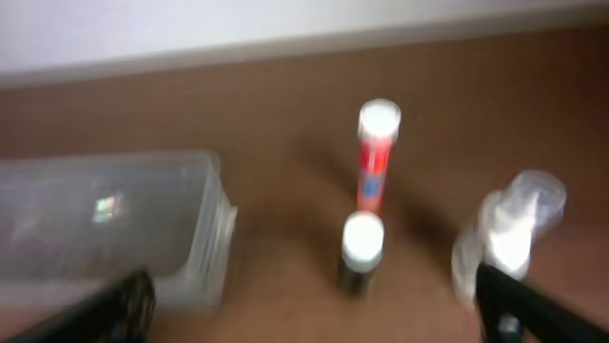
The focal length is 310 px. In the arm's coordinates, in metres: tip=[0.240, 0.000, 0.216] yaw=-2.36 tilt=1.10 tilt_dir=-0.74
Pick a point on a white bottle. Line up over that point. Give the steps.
White bottle: pixel (520, 210)
Going straight down, the gripper lands: below the image
Gap right in the image ~ 0.143 m
Gap up in the image ~ 0.082 m
Image right, in the arm's axes = (cos(yaw), sin(yaw)) = (cos(-2.36), sin(-2.36)) = (-0.710, -0.704)
Image up, in the arm's axes = (-sin(yaw), cos(yaw)) = (0.704, -0.710)
Move = gap right * image right + gap up * image up = 0.143 * (-0.710, -0.704) + 0.082 * (0.704, -0.710) = (-0.044, -0.159) m
Goal = tip + move = (0.240, 0.000) + (-0.044, -0.159) = (0.196, -0.159) m
Length of the move = sqrt((-0.044)**2 + (-0.159)**2) = 0.165 m
Lined up already (within 0.02 m)? 0.165 >= 0.02, so no
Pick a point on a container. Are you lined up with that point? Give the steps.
Container: pixel (107, 215)
Going straight down, the gripper lands: below the image
Gap right in the image ~ -0.273 m
Gap up in the image ~ 0.165 m
Image right, in the arm's axes = (cos(yaw), sin(yaw)) = (cos(-2.36), sin(-2.36)) = (-0.710, -0.704)
Image up, in the arm's axes = (-sin(yaw), cos(yaw)) = (0.704, -0.710)
Move = gap right * image right + gap up * image up = -0.273 * (-0.710, -0.704) + 0.165 * (0.704, -0.710) = (0.310, 0.075) m
Goal = tip + move = (0.240, 0.000) + (0.310, 0.075) = (0.550, 0.075) m
Length of the move = sqrt(0.310**2 + 0.075**2) = 0.319 m
Lined up (within 0.02 m)? 0.319 >= 0.02, so no
